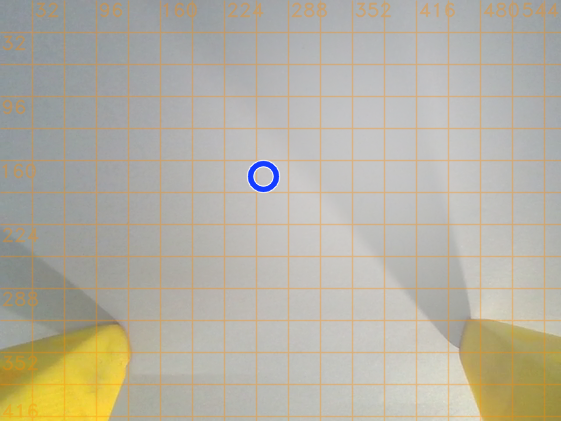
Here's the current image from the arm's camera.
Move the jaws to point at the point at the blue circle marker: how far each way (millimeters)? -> 6 mm left, 47 mm up.
